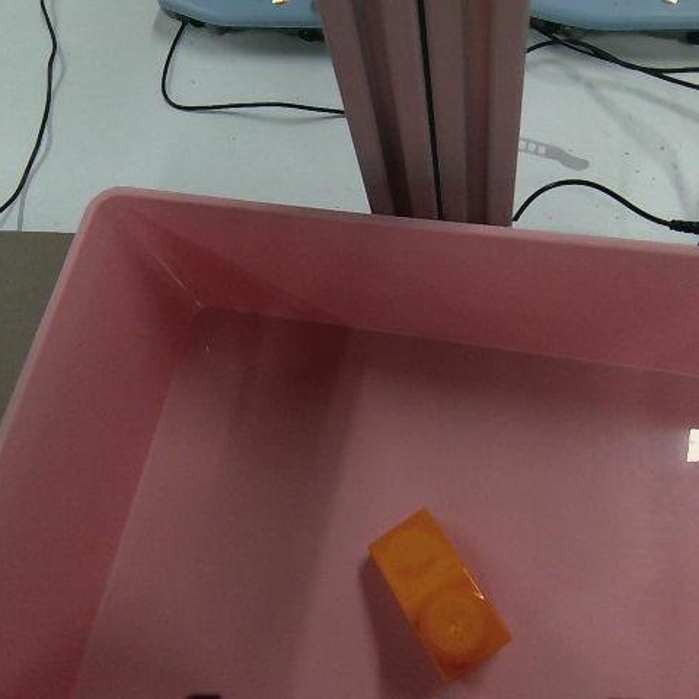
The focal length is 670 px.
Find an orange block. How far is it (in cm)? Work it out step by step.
Position in the image: (459, 626)
Edges: (407, 616), (470, 574)
Size in pixels = √((470 - 407)² + (616 - 574)²) = 76 px
Actual size ≈ 3.0 cm
Depth = focal length × actual size / size in pixels = 670 × 3.0 / 76 = 26.4 cm
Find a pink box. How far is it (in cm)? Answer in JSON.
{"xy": [258, 382], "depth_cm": 35.5}
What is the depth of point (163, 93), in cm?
60.0
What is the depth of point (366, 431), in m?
0.335
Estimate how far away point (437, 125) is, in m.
0.240
